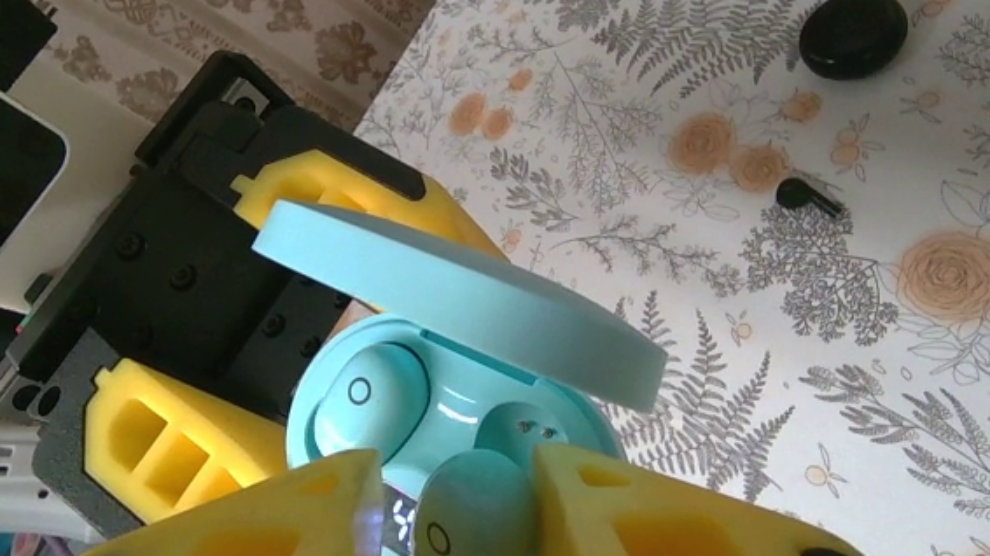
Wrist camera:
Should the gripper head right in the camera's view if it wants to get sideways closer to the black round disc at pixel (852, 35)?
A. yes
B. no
A
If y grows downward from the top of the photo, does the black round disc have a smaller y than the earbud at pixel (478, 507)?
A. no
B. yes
B
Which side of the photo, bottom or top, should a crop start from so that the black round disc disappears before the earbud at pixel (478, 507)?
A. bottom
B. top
B
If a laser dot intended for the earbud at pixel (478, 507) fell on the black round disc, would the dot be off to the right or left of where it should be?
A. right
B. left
A
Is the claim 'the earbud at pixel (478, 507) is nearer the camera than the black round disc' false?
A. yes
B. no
B
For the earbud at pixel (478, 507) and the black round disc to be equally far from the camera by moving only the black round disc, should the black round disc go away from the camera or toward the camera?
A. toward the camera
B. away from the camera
A
